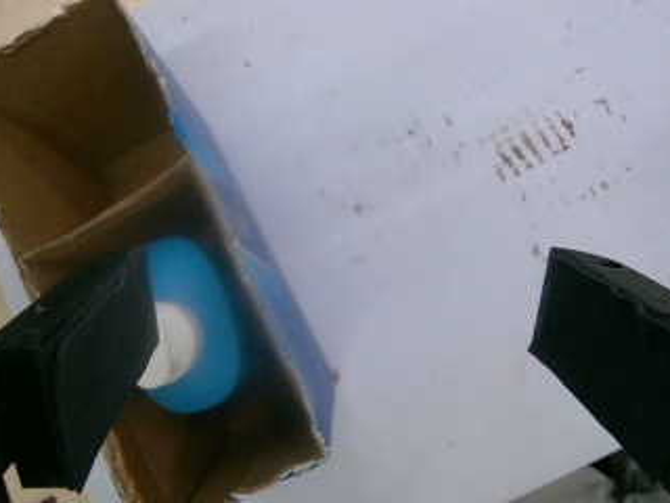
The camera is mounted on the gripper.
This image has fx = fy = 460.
From where the picture was taken, pixel column 658, row 256 is about 37.2 centimetres away.
Pixel column 528, row 93 has a depth from the camera of 37.9 centimetres.
Comparing pixel column 595, row 47 and pixel column 323, row 405, the smaller distance from the camera belongs to pixel column 323, row 405.
From the lens, pixel column 668, row 235 is about 37.3 centimetres away.
The z-distance from the camera to pixel column 382, row 374 is 36.3 centimetres.
Relative to the camera, pixel column 417, row 426 sits at a depth of 36.1 centimetres.
The Euclidean distance from pixel column 323, row 405 to pixel column 417, row 426 measures 14.3 centimetres.
